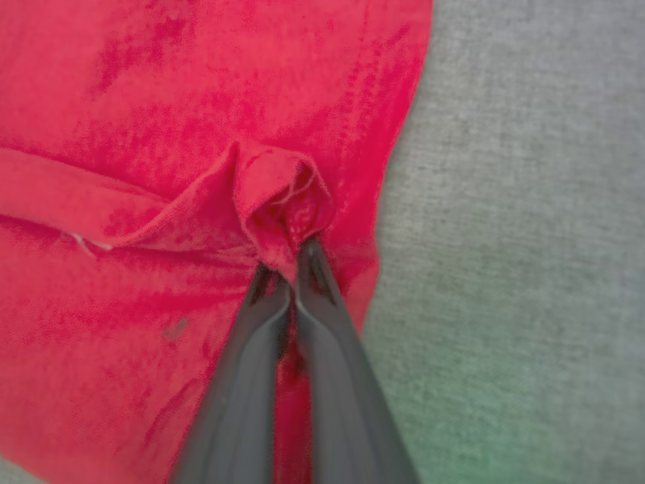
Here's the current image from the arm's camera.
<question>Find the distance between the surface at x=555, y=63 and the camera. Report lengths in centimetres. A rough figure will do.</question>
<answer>~10 centimetres</answer>
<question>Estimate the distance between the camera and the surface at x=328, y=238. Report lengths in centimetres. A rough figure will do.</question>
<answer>~9 centimetres</answer>
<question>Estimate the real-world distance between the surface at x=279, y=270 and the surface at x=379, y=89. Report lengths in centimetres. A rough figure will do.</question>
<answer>~6 centimetres</answer>
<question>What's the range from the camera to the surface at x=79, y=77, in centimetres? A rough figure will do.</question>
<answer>~11 centimetres</answer>
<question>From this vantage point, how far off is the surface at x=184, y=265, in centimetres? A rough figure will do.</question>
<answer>~10 centimetres</answer>
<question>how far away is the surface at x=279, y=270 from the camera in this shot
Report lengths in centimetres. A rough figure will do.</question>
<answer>~9 centimetres</answer>
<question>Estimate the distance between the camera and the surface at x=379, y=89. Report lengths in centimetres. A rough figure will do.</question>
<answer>~10 centimetres</answer>
